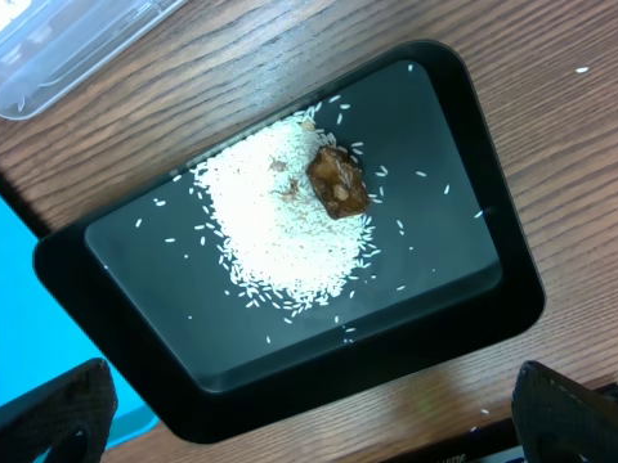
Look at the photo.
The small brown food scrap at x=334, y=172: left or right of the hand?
Right.
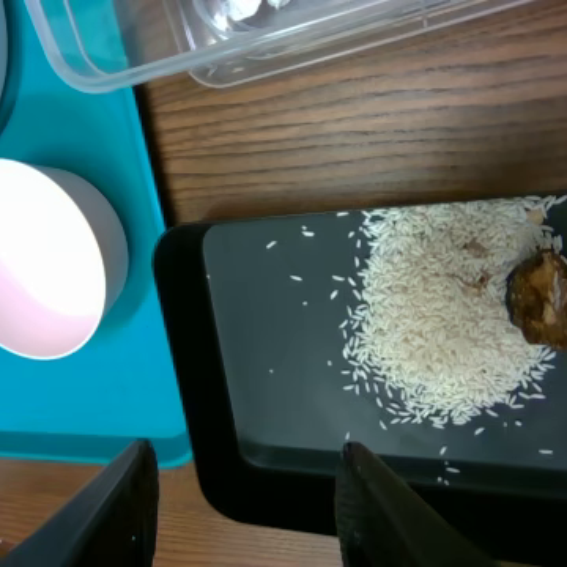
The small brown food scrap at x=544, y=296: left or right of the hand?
Right.
